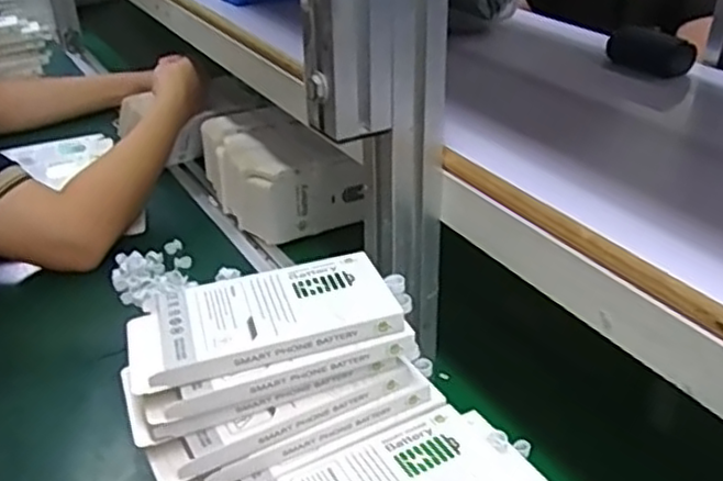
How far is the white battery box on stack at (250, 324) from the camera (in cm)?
43.2
